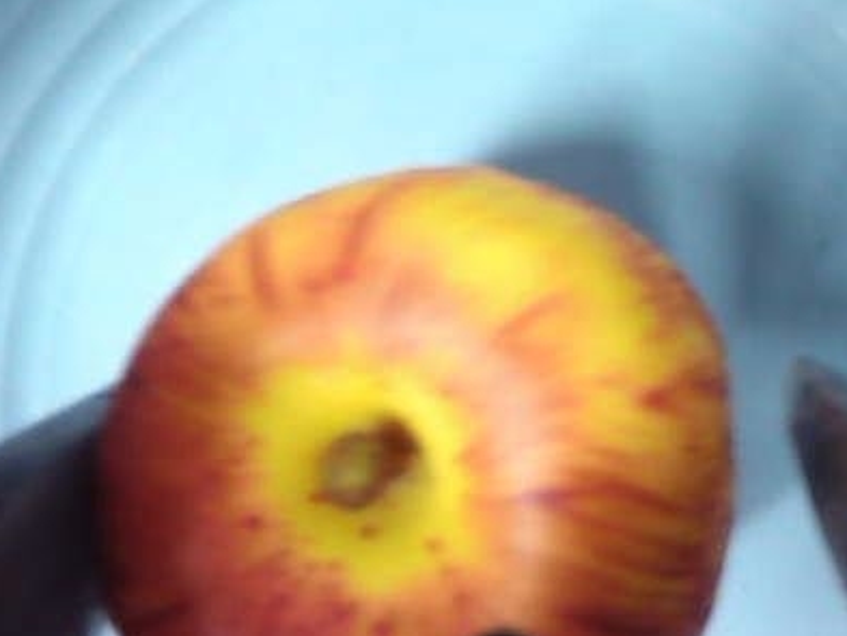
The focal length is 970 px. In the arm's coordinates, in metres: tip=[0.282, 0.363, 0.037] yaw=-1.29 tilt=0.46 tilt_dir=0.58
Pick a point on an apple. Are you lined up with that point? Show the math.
Apple: pixel (419, 425)
Going straight down, the gripper lands at: (486, 385)
Error right in the picture ~ 0.000 m
Error up in the picture ~ 0.002 m
Picture right, in the arm's axes = (cos(yaw), sin(yaw)) = (cos(-1.29), sin(-1.29)) = (0.277, -0.961)
Picture up, in the arm's axes = (-sin(yaw), cos(yaw)) = (0.961, 0.277)
Move = error right * picture right + error up * picture up = 0.000 * (0.277, -0.961) + 0.002 * (0.961, 0.277) = (0.002, 0.001) m
Target = tip + move = (0.282, 0.363) + (0.002, 0.001) = (0.284, 0.364) m
Distance to move = sqrt(0.002**2 + 0.001**2) = 0.002 m
Lined up (within 0.02 m)? 0.002 < 0.02, so yes
